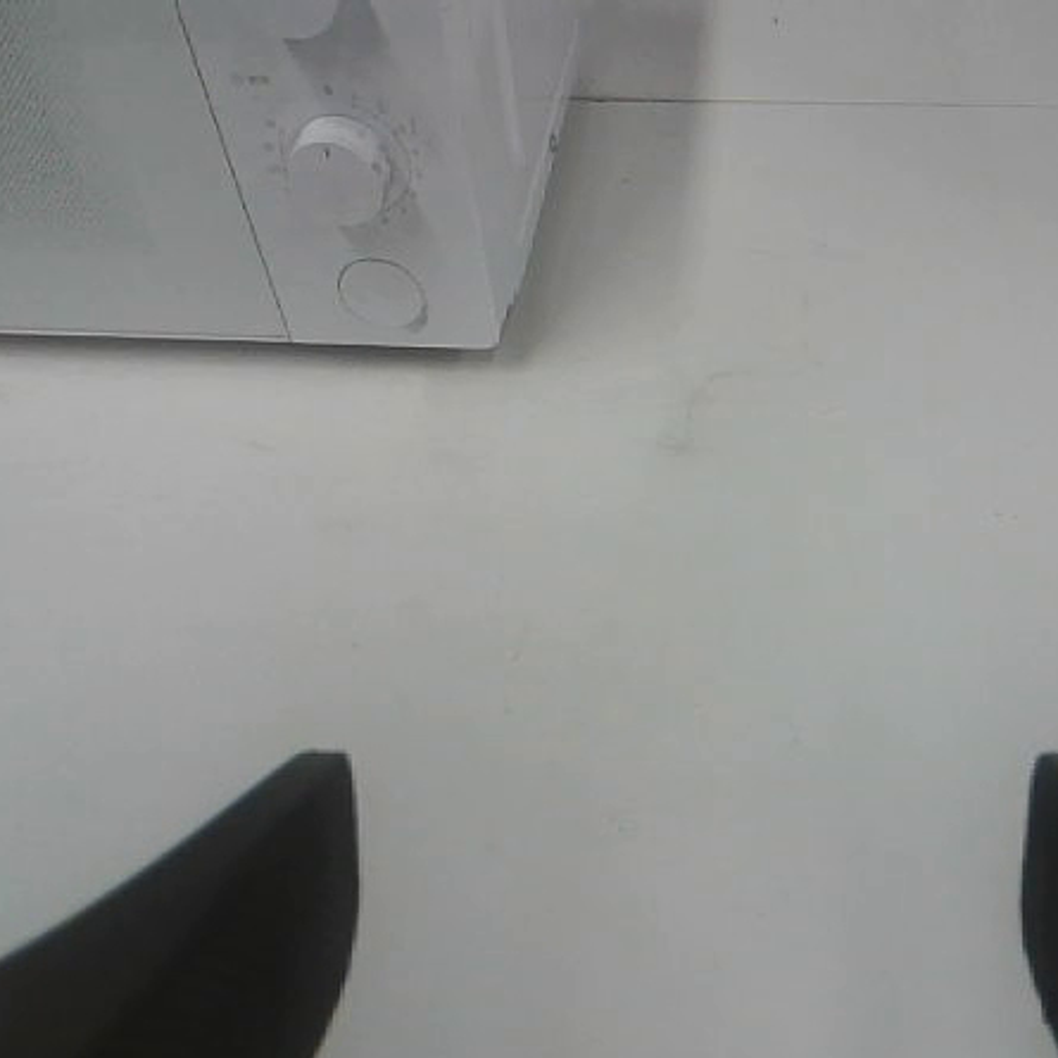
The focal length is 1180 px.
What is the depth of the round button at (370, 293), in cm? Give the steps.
Physical size ≈ 3.5 cm
Edges: (341, 293), (422, 293)
Size in the image = 422 - 341 = 81 px
Depth = focal length · physical size / size in the image = 1180 · 3.5 / 81 = 51.0 cm
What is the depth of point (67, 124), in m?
0.461
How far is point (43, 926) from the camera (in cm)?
37.2
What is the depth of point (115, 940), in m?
0.081
